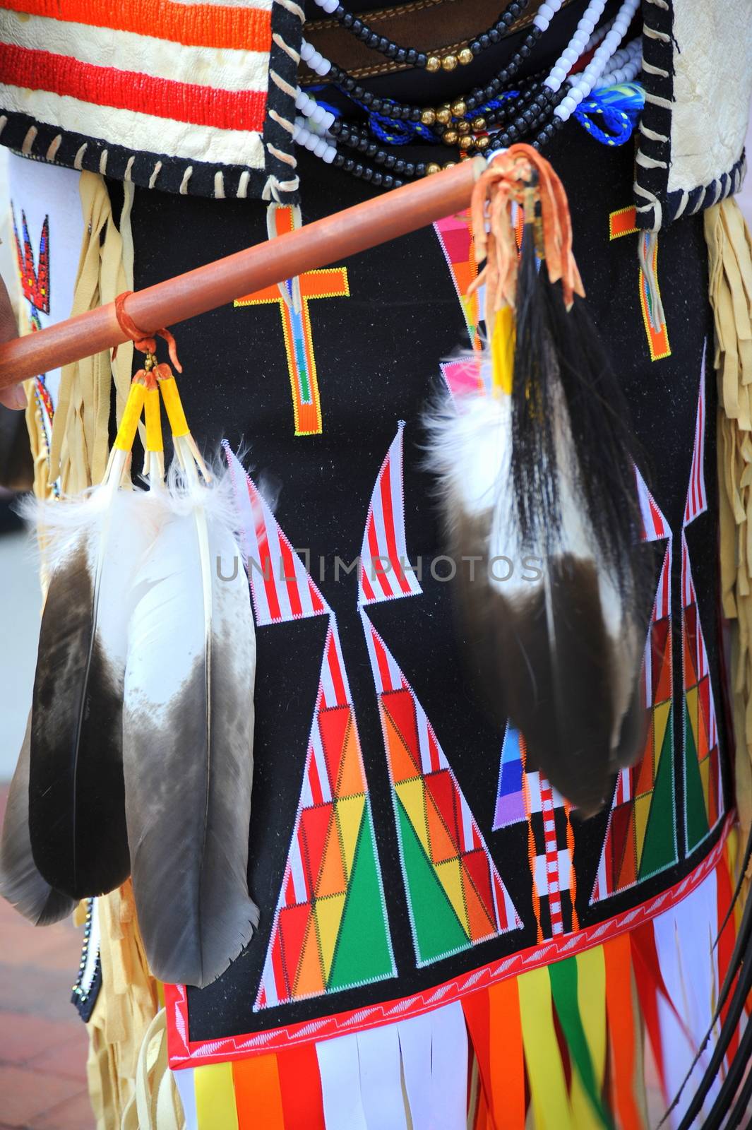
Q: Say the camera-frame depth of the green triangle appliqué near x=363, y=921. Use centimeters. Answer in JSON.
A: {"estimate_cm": 107.0}
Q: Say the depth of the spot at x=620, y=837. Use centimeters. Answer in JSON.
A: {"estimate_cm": 114.5}
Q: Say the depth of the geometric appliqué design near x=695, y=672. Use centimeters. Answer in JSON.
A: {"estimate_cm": 119.5}
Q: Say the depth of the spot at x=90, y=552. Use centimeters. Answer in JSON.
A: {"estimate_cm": 101.3}
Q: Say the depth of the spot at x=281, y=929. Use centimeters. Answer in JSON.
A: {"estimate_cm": 105.1}
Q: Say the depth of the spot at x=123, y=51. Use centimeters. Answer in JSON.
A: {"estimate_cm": 101.6}
